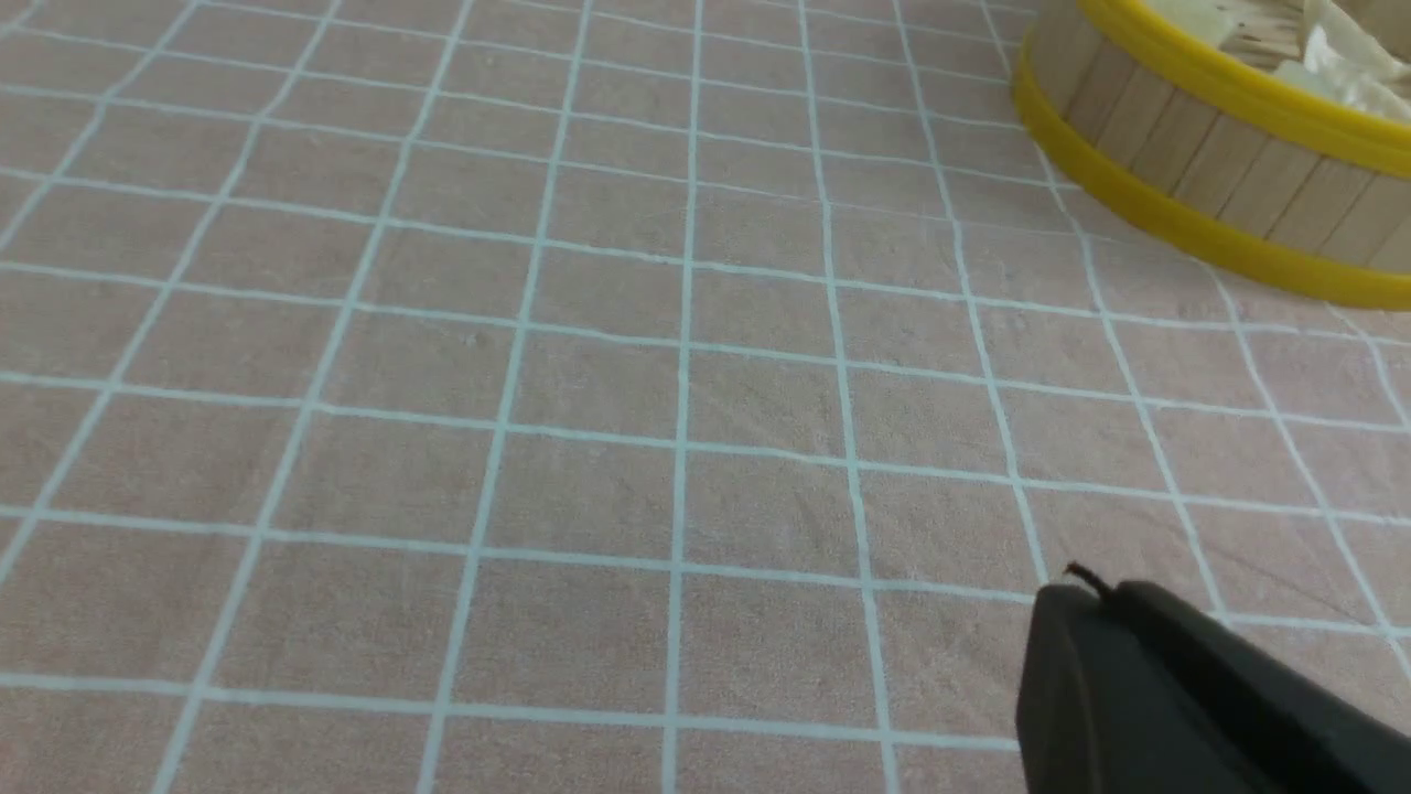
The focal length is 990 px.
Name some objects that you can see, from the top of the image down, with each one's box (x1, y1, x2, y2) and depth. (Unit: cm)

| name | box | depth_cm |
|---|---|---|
| round wooden basket | [1014, 0, 1411, 310] | 34.7 |
| white plastic wrapper | [1301, 0, 1411, 124] | 39.0 |

